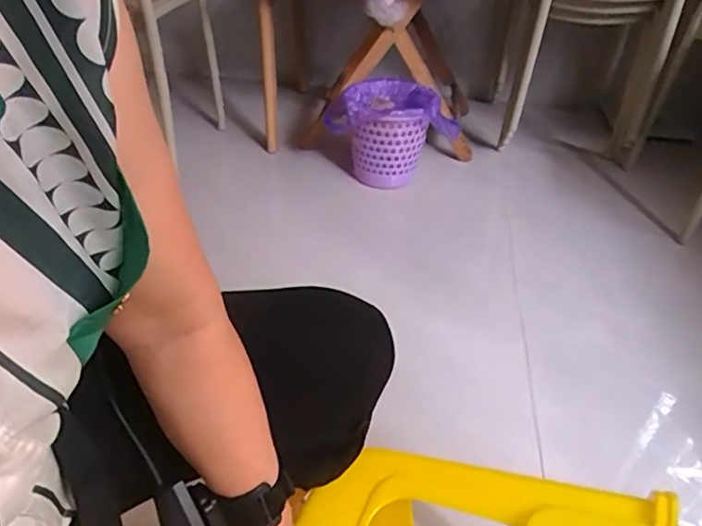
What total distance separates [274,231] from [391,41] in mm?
581

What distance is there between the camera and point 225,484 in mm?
395

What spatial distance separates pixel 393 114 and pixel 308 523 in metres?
0.950

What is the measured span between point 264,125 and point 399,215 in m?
0.463

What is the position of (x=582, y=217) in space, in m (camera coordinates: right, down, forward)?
(0.589, -0.117, 1.412)

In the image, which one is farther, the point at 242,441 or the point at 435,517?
the point at 435,517

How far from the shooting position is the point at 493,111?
6.154 feet

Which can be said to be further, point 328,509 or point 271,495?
point 328,509

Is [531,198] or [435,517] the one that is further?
[531,198]

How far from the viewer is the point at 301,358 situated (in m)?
0.499

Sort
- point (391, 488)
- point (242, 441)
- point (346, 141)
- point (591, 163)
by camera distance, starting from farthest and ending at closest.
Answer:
point (346, 141), point (591, 163), point (391, 488), point (242, 441)

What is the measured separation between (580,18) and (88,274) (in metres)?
1.536

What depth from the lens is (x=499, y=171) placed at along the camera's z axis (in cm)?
152.5

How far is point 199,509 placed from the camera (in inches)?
15.98

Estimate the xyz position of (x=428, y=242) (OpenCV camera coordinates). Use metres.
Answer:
(0.193, -0.052, 1.378)

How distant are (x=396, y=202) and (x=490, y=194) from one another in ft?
0.806

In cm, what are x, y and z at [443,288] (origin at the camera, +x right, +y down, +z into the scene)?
(22.0, 6.0, 131.9)

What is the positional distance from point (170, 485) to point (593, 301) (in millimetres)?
1048

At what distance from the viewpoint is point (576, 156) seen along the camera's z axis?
1611 millimetres

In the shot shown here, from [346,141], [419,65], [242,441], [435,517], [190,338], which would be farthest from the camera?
[346,141]

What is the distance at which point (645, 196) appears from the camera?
4.721ft

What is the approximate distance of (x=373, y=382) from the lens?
0.500 m

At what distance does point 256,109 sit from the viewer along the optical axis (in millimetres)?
1550
